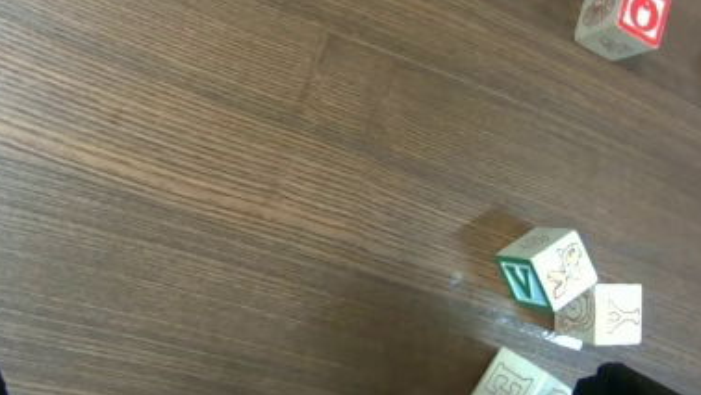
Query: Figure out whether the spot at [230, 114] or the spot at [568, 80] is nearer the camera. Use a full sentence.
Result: From the camera's viewpoint, the closer of the spot at [568, 80] and the spot at [230, 114] is the spot at [230, 114].
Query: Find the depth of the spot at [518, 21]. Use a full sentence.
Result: The estimated depth of the spot at [518, 21] from the camera is 32.6 centimetres.
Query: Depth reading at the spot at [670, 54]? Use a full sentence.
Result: Seen from the camera, the spot at [670, 54] lies at a depth of 36.7 centimetres.
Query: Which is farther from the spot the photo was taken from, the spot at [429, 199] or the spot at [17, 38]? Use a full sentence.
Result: Looking at the spot at [429, 199] and the spot at [17, 38], the one further back is the spot at [429, 199].
